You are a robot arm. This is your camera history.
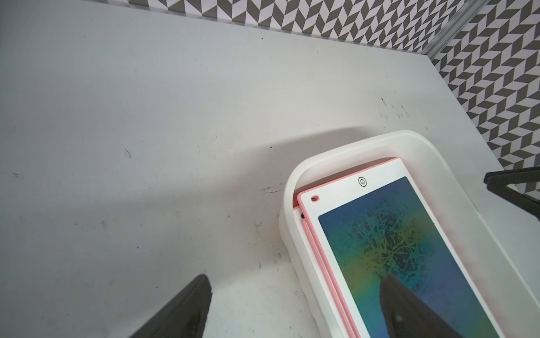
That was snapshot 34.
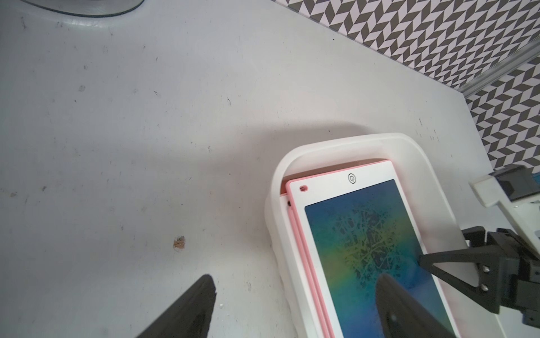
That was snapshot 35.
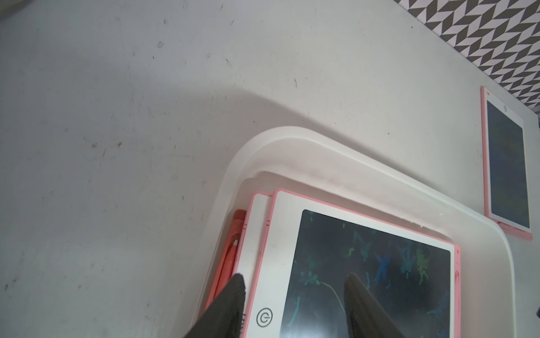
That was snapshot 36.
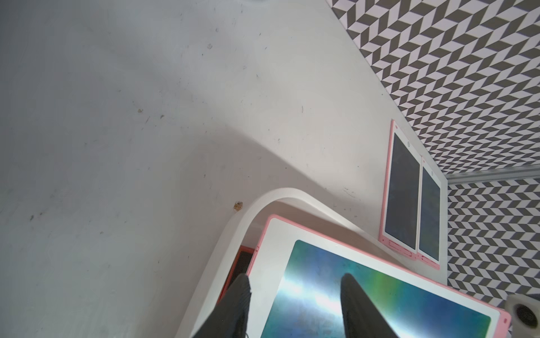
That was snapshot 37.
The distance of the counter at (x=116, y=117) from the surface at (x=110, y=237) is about 90 mm.
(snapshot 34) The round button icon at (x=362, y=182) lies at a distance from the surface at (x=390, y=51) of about 511 mm.
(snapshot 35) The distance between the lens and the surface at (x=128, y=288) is 148 mm.
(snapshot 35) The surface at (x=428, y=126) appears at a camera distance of 475 mm.
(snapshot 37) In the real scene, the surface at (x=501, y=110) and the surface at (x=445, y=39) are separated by 261 mm, point to point.
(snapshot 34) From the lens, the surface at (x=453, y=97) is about 553 mm away.
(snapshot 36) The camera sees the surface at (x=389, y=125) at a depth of 278 mm.
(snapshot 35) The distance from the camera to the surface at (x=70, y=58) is 193 mm.
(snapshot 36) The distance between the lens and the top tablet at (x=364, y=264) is 186 mm.
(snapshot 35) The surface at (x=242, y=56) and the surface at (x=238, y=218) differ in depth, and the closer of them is the surface at (x=238, y=218).
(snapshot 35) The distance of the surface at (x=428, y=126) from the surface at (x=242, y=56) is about 476 mm.
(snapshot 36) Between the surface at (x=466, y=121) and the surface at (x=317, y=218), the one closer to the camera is the surface at (x=317, y=218).
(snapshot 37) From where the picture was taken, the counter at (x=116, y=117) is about 155 mm away.
